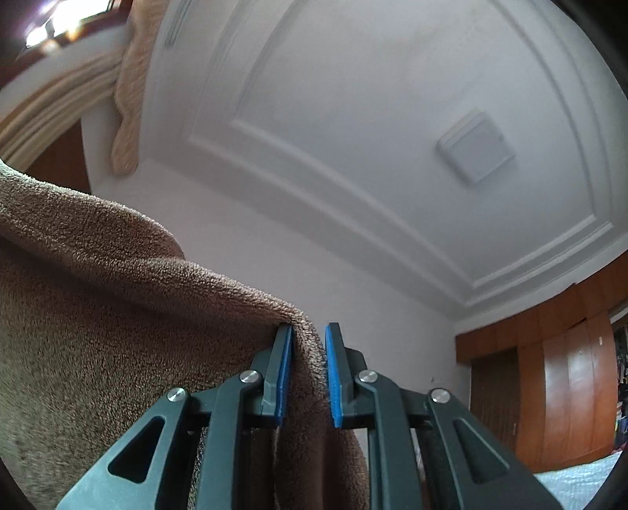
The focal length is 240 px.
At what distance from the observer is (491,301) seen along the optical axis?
259.2cm

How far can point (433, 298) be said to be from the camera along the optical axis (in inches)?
111.63

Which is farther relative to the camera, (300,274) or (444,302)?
(444,302)

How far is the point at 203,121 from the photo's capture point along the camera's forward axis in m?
1.50

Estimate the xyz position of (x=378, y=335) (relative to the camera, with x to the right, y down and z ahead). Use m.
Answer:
(0.706, 0.694, 2.366)

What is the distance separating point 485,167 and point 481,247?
1.01 metres

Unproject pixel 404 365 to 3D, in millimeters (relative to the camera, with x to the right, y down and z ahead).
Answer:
(1040, 1071, 2375)

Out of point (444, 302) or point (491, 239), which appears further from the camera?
point (444, 302)

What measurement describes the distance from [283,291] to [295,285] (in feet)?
0.45

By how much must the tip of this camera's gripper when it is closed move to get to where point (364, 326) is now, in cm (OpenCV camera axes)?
(53.2, 54.3, 218.4)

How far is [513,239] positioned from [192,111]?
10.420 ft

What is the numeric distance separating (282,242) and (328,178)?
0.74m

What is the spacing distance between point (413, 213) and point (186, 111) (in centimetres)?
209.5

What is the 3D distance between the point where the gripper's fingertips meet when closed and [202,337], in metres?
0.06

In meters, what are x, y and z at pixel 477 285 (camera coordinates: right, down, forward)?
(2.118, 0.221, 2.515)

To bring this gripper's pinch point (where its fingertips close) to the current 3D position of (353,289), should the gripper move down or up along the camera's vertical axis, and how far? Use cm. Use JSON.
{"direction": "down", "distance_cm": 18.3}

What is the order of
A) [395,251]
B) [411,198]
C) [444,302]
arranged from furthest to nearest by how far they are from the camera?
[444,302]
[395,251]
[411,198]

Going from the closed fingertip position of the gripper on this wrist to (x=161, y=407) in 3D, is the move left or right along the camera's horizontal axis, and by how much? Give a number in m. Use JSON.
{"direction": "left", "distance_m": 0.049}

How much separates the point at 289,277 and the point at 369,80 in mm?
1679

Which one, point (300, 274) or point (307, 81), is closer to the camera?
point (307, 81)

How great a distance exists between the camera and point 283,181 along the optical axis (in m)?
1.92

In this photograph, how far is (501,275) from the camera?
2246mm

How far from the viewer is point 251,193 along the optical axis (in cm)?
204.1

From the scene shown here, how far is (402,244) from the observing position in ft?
7.42

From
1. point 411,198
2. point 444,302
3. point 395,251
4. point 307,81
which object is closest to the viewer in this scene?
point 307,81

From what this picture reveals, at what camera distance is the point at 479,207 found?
1.68 meters

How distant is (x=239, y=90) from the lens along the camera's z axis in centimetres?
128.8
